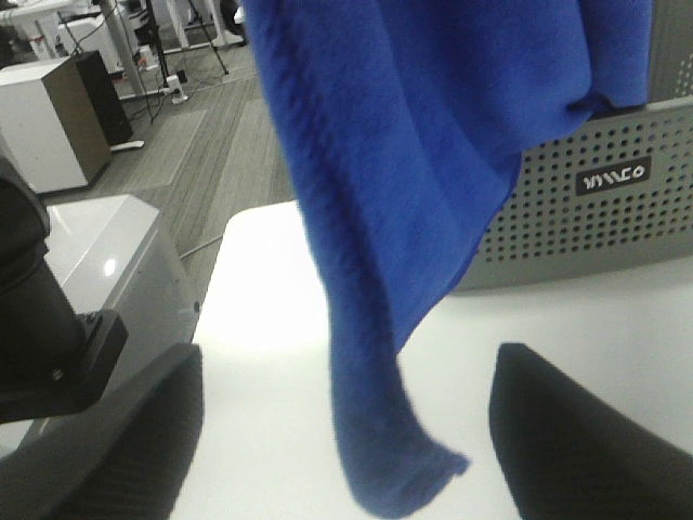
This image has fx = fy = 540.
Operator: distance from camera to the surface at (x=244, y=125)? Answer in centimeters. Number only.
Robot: 316.9
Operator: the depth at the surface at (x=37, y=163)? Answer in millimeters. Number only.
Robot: 2691
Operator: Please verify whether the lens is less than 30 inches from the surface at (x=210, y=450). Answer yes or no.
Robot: Yes
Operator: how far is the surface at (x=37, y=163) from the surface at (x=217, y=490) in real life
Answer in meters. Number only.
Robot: 2.770
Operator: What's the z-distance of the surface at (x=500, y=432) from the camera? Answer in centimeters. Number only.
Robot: 11.4
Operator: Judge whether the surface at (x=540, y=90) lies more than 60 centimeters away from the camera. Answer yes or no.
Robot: No
